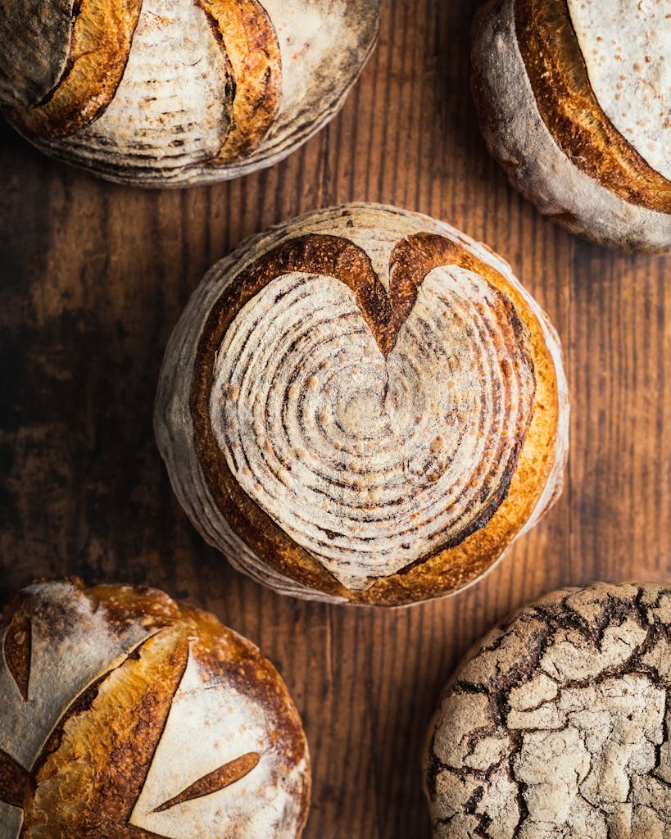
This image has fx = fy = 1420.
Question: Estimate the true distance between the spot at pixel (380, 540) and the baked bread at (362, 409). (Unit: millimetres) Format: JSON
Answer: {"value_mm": 70}

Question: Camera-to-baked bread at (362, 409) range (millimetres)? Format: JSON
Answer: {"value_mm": 733}

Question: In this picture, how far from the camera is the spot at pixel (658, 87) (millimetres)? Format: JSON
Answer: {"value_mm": 757}

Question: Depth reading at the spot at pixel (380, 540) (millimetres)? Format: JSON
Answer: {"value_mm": 741}

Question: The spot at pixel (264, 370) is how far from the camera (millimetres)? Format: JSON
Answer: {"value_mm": 742}

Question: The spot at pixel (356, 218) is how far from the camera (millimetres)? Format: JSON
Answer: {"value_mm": 771}

